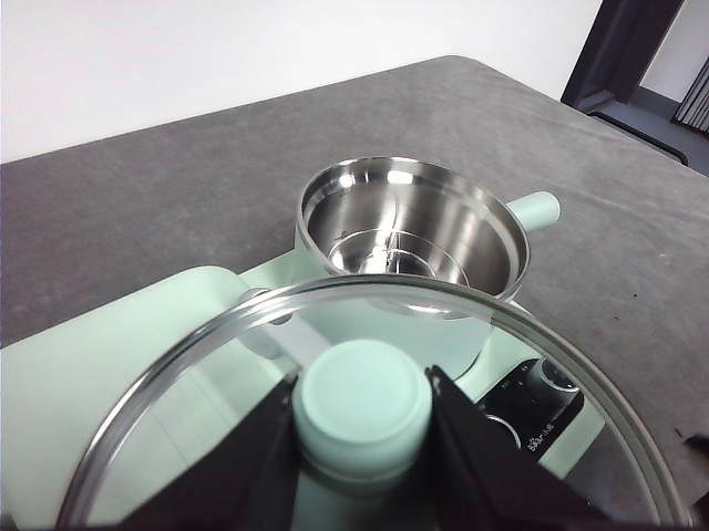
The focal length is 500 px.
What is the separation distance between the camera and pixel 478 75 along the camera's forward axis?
0.920 metres

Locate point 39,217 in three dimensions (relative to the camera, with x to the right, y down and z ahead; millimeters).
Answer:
(-308, -47, 481)

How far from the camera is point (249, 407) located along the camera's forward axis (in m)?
0.264

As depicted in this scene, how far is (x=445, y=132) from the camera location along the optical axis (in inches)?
29.38

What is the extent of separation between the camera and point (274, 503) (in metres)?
0.084

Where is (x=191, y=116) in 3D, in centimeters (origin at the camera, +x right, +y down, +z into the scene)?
(-22.3, -19.4, 65.5)

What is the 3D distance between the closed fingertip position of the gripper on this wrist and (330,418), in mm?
24

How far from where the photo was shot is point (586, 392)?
0.517ft

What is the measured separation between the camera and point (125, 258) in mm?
460

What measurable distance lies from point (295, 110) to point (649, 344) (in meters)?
0.529

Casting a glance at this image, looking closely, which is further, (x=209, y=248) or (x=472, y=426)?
(x=209, y=248)

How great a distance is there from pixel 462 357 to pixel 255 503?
0.868 ft

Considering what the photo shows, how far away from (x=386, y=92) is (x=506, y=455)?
787mm

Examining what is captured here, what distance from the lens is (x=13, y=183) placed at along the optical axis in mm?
513

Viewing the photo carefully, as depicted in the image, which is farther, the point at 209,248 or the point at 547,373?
the point at 209,248

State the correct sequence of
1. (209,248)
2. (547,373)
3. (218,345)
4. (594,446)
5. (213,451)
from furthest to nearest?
(209,248)
(594,446)
(547,373)
(218,345)
(213,451)

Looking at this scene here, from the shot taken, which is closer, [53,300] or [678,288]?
[53,300]

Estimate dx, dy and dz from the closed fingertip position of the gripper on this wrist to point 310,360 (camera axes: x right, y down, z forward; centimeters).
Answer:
(-2.0, 0.6, 6.5)

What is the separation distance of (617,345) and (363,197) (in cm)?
29.4

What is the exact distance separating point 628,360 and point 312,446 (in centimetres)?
45.9

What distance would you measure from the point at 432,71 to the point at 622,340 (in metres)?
0.597

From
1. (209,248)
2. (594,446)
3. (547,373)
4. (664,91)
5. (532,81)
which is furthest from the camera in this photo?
(664,91)

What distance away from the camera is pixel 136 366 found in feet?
0.954

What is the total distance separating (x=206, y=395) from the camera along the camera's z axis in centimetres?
27.6

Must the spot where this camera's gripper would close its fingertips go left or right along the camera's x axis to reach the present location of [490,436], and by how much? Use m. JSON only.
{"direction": "right", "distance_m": 0.021}

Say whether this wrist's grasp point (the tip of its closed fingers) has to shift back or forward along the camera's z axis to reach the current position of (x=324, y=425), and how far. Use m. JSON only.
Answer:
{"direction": "back", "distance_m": 0.024}

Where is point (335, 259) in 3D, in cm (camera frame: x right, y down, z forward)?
(-2.1, -0.5, 37.7)
